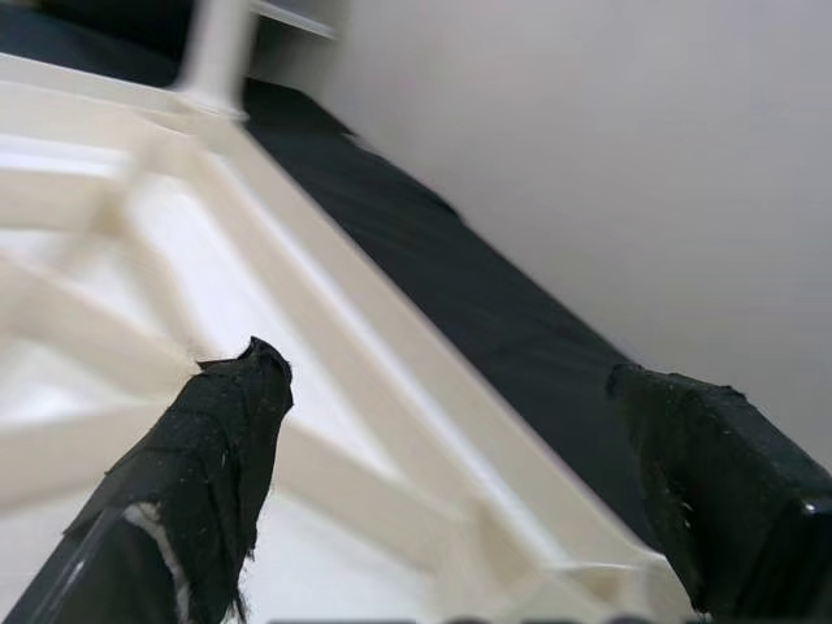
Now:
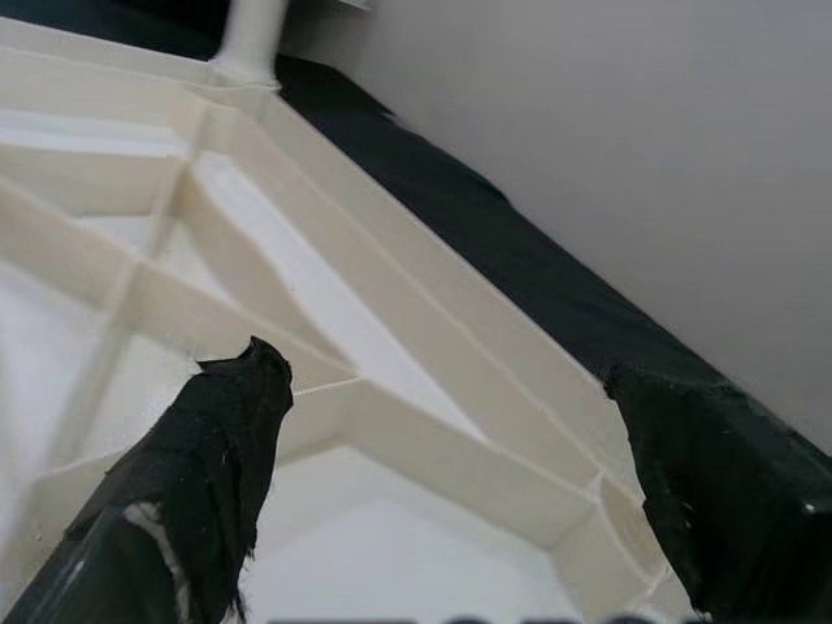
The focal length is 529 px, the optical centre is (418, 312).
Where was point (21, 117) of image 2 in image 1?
out of view
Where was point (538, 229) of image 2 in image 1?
[486, 244]
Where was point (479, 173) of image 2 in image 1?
[432, 192]
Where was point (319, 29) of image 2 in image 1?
[286, 54]
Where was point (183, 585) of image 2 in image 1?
on the gripper
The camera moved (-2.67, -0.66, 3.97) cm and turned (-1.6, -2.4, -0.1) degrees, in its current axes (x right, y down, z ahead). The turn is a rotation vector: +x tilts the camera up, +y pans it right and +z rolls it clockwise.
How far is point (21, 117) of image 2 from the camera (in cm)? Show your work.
Match in image 1: out of view, so can't triangulate
Depth ≈ 29.8 cm
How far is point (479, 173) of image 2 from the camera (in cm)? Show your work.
Match in image 1: (432, 192)
Lens distortion: small
Without the rotation = (432, 192) rotated by (1.6, 2.4, 0.1) degrees = (455, 176)
Shift in x = 455 - 479 = -24 px
Pixels from centre = 455 - 418 = 37 px
Depth = (focal length * move right - pixels from centre * move ahead) / shift = (529 * (-2.67) - 37 * 3.97) / (-24) = (-1412.43 - 146.89) / (-24) = -1559.32 / (-24) = 65.0 cm
